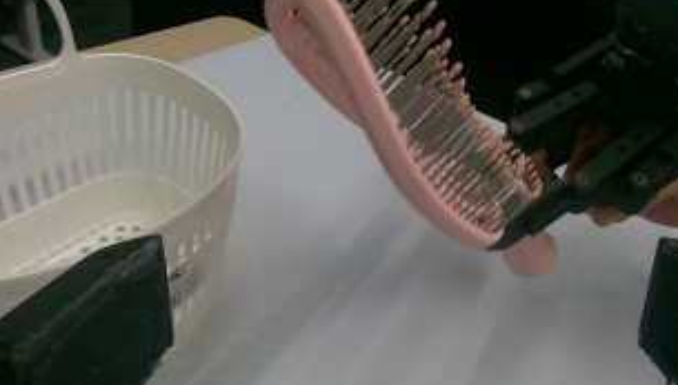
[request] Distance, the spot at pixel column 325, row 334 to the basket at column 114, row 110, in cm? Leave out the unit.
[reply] 16.7
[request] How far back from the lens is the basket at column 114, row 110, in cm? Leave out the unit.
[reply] 26.5
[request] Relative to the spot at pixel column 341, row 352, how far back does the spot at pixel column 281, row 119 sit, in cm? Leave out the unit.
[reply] 18.2
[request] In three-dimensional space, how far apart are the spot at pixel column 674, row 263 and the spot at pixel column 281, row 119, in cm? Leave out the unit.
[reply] 39.4
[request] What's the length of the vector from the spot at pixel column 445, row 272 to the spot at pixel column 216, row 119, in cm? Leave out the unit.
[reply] 18.4
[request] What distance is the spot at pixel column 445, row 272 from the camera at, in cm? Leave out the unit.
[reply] 33.2
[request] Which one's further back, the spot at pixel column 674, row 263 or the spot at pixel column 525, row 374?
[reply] spot at pixel column 525, row 374
